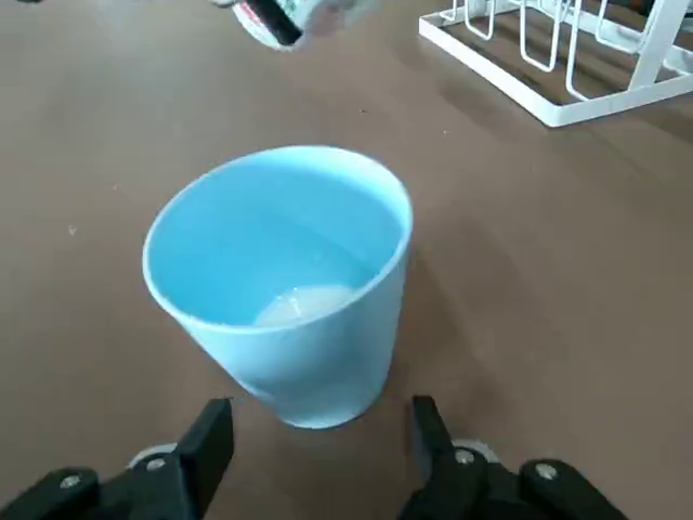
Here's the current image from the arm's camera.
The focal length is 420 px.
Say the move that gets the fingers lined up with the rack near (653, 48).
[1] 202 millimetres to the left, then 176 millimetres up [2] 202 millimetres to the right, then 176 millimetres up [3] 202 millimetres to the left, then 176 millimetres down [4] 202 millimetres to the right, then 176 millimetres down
2

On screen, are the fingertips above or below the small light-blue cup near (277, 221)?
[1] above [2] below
2

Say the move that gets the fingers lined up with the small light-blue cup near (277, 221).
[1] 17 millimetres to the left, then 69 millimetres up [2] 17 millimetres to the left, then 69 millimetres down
1

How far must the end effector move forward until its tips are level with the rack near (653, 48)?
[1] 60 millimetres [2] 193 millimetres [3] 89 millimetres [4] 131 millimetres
4

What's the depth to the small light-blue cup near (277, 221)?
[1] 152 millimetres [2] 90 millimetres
1

